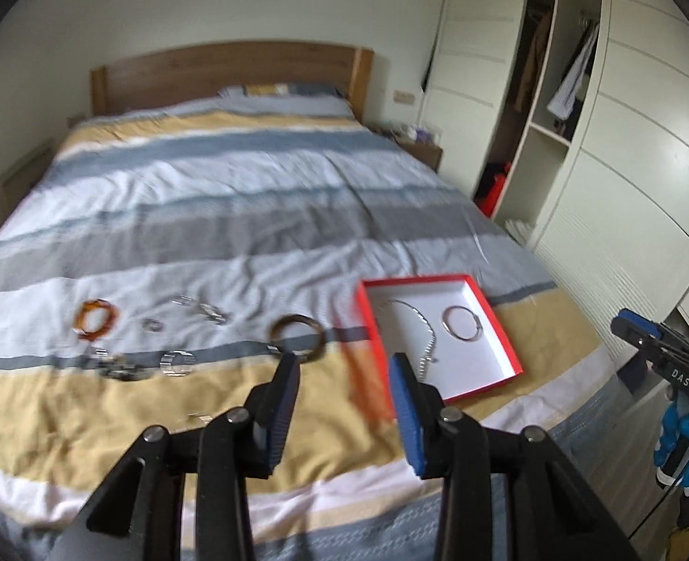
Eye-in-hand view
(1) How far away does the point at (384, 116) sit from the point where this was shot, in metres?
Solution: 1.870 m
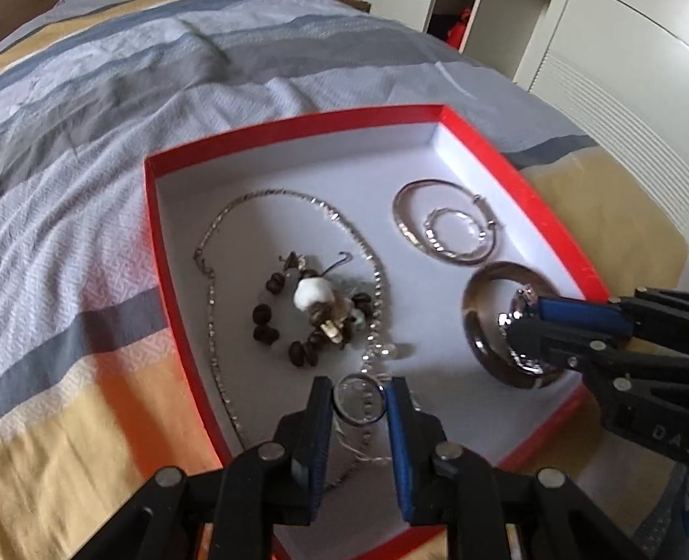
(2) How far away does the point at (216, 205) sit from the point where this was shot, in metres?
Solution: 0.184 m
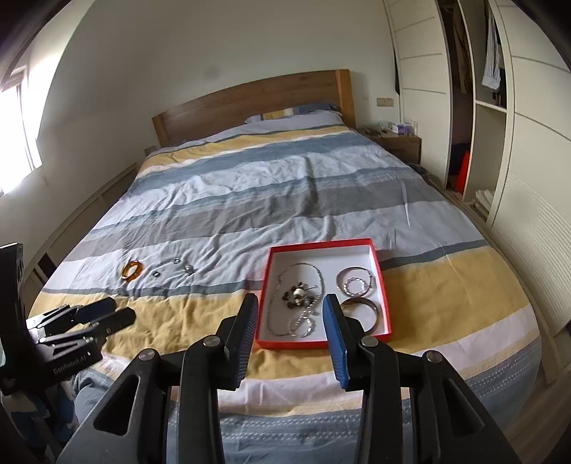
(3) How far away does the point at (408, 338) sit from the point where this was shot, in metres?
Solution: 0.278 m
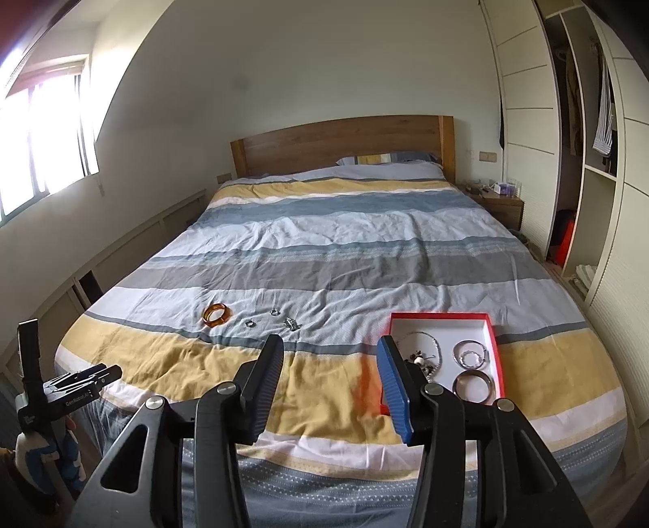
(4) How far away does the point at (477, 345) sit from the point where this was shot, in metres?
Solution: 0.414 m
